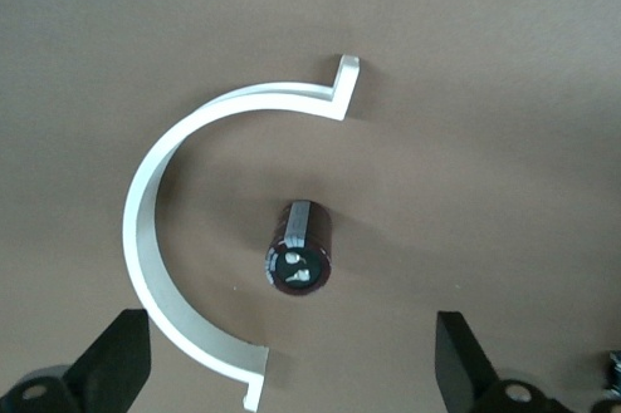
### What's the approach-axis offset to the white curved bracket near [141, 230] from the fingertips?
Looks like 8.3 centimeters.

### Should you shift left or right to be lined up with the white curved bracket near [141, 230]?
Looks like left.

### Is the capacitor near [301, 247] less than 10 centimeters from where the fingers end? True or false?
True

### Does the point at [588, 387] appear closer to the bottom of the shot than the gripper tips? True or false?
True.

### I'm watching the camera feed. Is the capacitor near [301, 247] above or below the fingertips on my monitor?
In the image, the capacitor near [301, 247] is above the fingertips.

